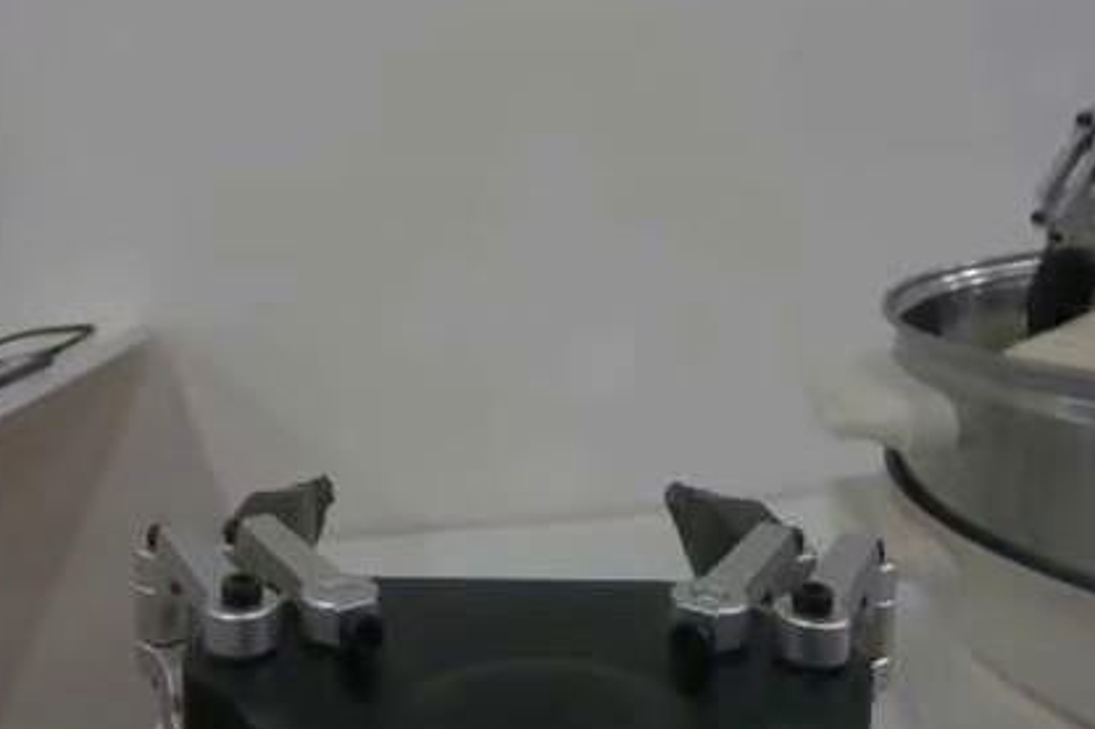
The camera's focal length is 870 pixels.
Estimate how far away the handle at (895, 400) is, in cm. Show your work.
Real size ≈ 5.2 cm
Opposite edges: (809, 400), (946, 400)
Size in the image = 946 − 809 = 137 px
Distance = focal length × real size / size in the image = 870 × 5.2 / 137 = 33.0 cm
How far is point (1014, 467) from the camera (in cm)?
30.2
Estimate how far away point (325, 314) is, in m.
0.72
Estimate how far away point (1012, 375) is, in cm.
29.6
